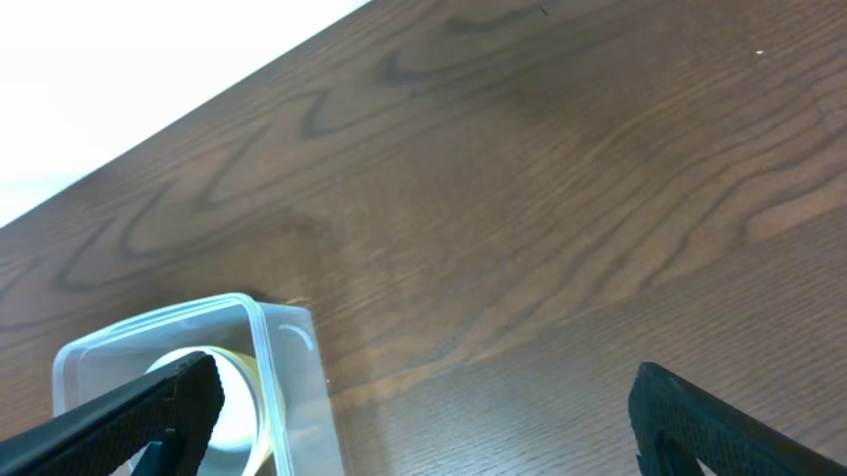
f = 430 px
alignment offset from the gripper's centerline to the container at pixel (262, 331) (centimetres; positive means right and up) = [-11, -11]
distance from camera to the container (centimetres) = 29
